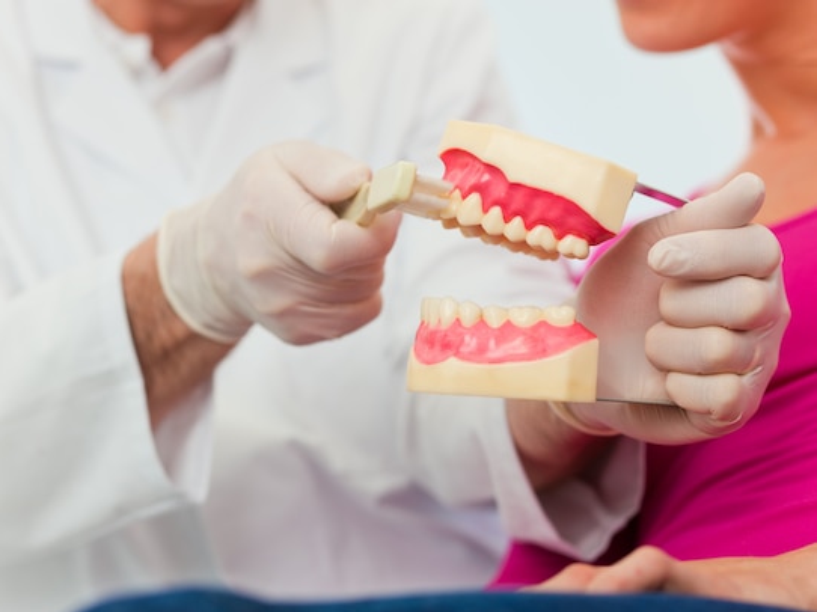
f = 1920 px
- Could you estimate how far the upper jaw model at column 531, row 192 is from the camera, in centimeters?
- Its depth is about 77.3 centimeters.
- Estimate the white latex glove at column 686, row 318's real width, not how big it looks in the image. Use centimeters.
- Approximately 11.6 centimeters.
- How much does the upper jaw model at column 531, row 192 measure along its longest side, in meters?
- Probably 0.075 meters.
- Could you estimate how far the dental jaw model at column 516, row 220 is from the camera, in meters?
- Depth: 0.774 meters.
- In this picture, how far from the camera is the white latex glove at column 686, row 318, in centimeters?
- Roughly 77.6 centimeters.
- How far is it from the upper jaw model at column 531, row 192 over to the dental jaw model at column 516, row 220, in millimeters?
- Estimated: 13 millimeters.
